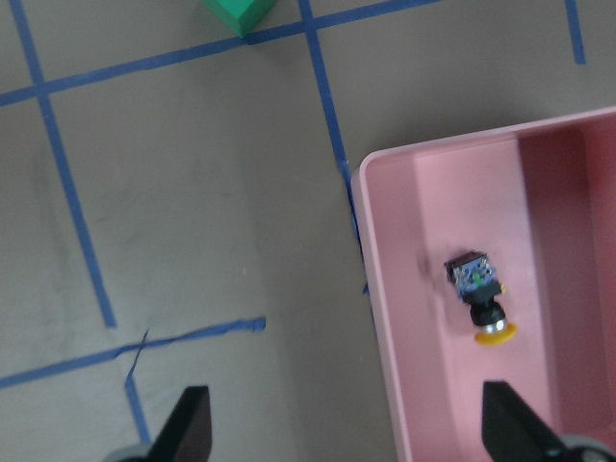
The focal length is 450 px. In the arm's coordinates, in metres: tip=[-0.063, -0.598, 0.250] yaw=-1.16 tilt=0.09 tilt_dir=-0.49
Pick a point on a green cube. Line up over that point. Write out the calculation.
Green cube: pixel (241, 14)
Going straight down, the gripper lands at: (306, 283)
Error right in the picture ≈ -0.047 m
Error up in the picture ≈ 0.213 m
Picture right, in the arm's axes = (cos(yaw), sin(yaw)) = (cos(-1.16), sin(-1.16)) = (0.399, -0.917)
Picture up, in the arm's axes = (-sin(yaw), cos(yaw)) = (0.917, 0.399)
Move = error right · picture right + error up · picture up = -0.047 · (0.399, -0.917) + 0.213 · (0.917, 0.399) = (0.177, 0.128) m
New position = tip + move = (-0.063, -0.598) + (0.177, 0.128) = (0.114, -0.470) m
Length of the move = √(0.177² + 0.128²) = 0.218 m
Lined up already (within 0.02 m)? 0.218 ≥ 0.02, so no
